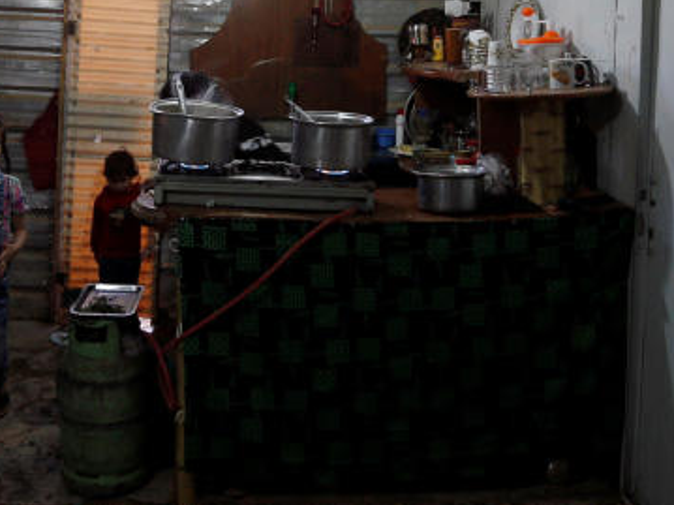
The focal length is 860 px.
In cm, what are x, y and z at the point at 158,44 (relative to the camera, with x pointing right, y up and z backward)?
(-151, 177, -701)

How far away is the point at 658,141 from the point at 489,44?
1.65 meters

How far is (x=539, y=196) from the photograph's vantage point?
4721 millimetres

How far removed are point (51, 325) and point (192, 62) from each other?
260 centimetres

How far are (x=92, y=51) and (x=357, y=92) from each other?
7.48ft

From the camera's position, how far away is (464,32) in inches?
259

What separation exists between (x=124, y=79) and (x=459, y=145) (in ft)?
9.16

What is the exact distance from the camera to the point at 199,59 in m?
6.99

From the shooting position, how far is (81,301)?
4.78 meters

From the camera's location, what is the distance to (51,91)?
711 cm

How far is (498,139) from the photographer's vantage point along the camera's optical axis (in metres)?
5.06

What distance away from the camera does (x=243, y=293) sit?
14.4ft

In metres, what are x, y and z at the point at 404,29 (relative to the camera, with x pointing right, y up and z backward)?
(0.53, 1.85, -7.10)

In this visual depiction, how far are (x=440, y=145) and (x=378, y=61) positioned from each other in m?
0.95

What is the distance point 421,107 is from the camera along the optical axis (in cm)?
701

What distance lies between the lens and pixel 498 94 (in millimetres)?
4731

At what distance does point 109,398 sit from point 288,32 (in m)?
3.69

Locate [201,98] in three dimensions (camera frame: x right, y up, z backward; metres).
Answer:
(-0.95, 1.08, -5.87)
